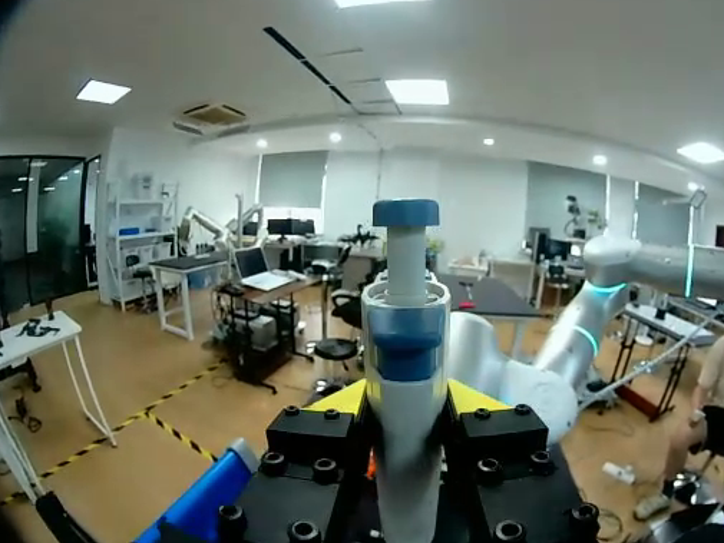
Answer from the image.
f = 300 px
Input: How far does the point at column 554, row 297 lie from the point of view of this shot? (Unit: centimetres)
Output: About 428.2 cm.
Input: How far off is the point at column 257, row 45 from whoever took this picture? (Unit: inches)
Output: I'd say 70.6 in.
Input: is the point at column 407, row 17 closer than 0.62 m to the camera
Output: No.
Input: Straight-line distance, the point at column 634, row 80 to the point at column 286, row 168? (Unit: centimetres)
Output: About 590.8 cm, straight-line.
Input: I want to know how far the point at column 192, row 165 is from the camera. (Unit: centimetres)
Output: Somewhere near 448.2 cm.
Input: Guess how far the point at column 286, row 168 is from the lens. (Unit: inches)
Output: Depth: 231.6 in.
